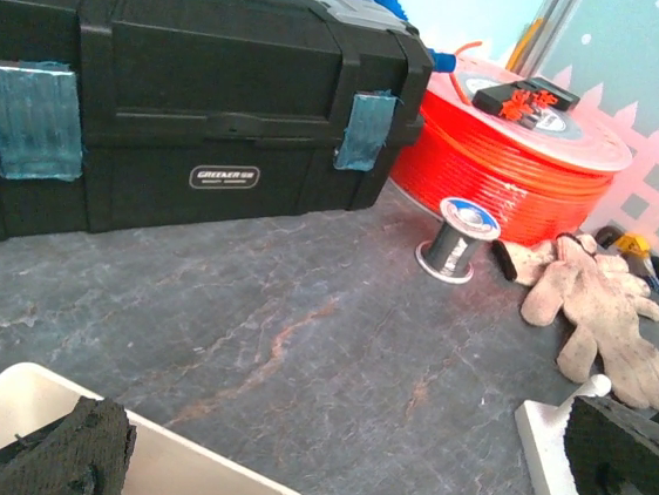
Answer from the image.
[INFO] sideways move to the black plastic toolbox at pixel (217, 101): Left 0.102 metres.
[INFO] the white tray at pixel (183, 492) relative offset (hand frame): Left 0.080 metres, down 0.108 metres and forward 0.077 metres.
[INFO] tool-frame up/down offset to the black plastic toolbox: Up 0.048 metres.
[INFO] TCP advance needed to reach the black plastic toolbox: 0.288 metres.
